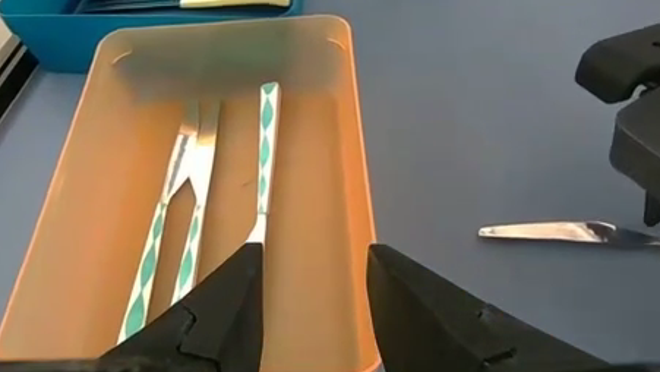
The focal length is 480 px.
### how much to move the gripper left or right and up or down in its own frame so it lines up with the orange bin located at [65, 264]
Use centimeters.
It's 13.6cm left and 8.9cm down in the gripper's frame.

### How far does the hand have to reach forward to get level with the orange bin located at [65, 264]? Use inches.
The orange bin located at [65, 264] is 6.0in ahead.

